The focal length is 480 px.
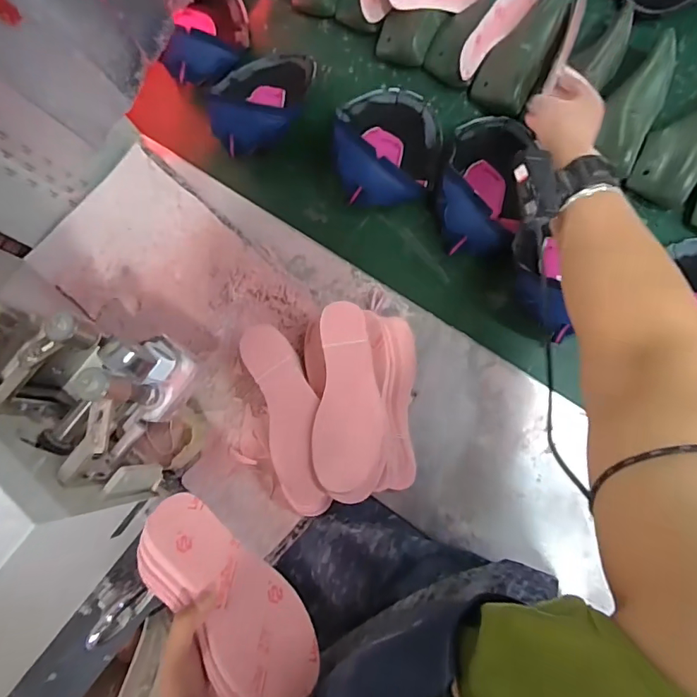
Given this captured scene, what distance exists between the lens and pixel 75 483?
0.447 metres

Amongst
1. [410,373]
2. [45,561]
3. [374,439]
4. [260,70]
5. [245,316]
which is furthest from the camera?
[260,70]

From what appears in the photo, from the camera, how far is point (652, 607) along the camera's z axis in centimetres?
23.7

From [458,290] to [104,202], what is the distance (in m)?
0.536

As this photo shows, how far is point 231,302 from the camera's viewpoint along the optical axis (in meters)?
0.663

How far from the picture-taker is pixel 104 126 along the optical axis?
67.6cm

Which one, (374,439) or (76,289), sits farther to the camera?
(76,289)

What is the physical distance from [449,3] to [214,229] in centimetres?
48.4

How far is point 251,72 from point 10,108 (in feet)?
1.118

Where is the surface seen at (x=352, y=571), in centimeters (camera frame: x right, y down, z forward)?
(0.5, 26.6, 56.9)

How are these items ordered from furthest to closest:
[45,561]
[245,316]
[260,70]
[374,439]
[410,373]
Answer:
[260,70] → [245,316] → [410,373] → [374,439] → [45,561]

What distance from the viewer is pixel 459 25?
2.319 ft

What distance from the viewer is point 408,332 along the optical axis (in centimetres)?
58.7

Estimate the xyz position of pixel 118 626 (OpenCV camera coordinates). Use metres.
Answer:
(-0.290, 0.350, 0.598)

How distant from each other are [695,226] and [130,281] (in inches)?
30.88

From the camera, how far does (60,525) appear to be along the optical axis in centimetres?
39.6

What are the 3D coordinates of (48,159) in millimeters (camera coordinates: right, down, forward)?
(-400, -251, 633)

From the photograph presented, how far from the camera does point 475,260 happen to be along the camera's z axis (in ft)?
2.103

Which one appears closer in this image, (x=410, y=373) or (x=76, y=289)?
(x=410, y=373)

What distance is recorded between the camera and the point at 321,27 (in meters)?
0.780

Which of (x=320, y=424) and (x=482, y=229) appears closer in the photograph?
(x=320, y=424)

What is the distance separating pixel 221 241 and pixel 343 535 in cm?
43.3

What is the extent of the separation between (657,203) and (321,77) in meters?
0.533
